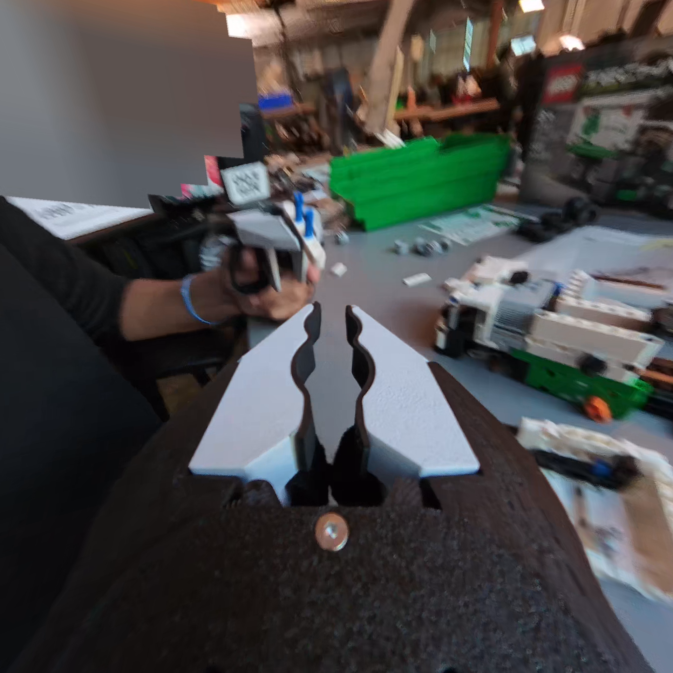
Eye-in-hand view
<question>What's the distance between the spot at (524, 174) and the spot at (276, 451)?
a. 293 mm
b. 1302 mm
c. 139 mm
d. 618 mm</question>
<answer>d.</answer>
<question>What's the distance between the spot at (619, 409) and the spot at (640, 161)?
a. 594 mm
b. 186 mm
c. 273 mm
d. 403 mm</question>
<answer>d.</answer>
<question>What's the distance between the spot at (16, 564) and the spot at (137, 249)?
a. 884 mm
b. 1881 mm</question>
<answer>a.</answer>
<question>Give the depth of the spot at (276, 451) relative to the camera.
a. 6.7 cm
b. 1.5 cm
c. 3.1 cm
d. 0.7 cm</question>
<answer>a.</answer>
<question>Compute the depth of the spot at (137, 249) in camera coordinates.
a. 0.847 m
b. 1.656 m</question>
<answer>a.</answer>
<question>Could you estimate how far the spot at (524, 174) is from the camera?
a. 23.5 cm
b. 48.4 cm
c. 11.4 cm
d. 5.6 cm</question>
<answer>b.</answer>
